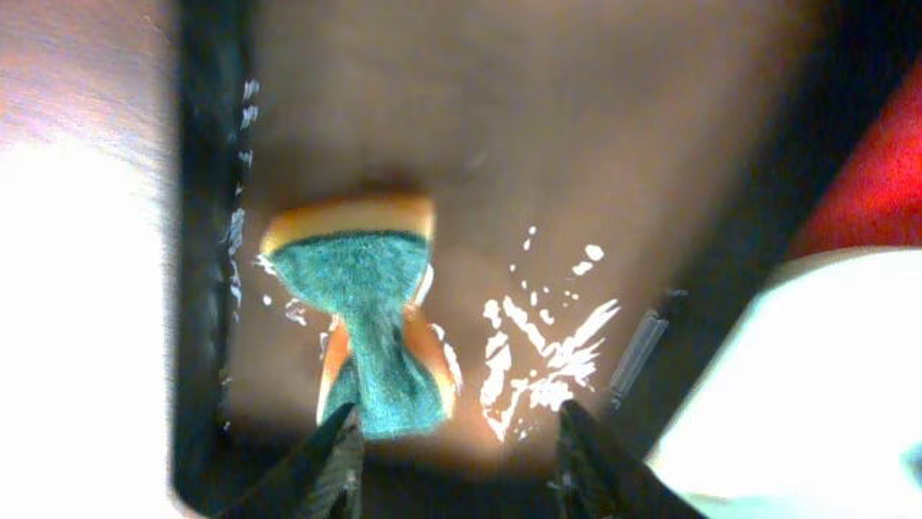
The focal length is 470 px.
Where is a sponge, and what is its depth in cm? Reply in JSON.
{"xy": [343, 247], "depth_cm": 14.6}
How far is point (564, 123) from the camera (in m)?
0.160
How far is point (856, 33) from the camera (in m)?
0.153
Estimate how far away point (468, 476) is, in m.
0.241
